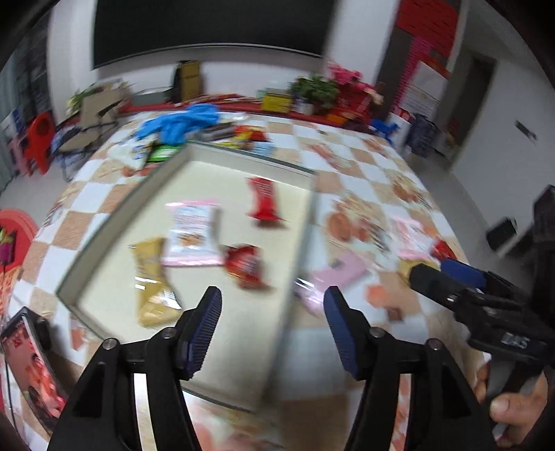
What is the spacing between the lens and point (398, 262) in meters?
0.24

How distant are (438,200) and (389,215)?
179.2cm

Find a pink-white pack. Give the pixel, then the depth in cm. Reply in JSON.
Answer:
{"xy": [193, 232], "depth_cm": 19.7}

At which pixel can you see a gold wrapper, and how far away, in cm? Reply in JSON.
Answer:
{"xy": [151, 282], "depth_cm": 16.2}

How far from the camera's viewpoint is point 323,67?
109.3 centimetres

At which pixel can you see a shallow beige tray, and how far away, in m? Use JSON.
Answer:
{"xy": [114, 222], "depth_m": 0.188}

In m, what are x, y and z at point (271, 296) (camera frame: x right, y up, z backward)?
(-0.001, -0.055, -0.191)

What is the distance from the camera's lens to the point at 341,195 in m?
0.31

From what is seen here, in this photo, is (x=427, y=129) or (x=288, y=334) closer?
(x=288, y=334)

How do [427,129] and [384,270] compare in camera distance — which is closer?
[384,270]

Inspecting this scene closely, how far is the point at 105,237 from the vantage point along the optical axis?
178 millimetres

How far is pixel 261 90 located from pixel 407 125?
3.562ft

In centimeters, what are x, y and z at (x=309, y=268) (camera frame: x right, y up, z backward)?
(3.9, -3.3, -22.0)

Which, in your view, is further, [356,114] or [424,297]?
[356,114]

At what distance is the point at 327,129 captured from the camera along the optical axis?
0.48 meters

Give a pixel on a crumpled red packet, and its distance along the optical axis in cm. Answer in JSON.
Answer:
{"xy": [245, 265], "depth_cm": 16.9}

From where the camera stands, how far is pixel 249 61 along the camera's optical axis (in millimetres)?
1087

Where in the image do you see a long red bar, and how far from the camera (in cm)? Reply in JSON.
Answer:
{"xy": [264, 203], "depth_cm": 23.2}

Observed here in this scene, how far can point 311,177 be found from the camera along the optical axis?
28.3 centimetres

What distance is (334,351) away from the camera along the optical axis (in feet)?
0.55

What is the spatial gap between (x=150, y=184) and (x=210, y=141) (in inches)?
5.81

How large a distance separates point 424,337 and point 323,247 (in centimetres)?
16.8
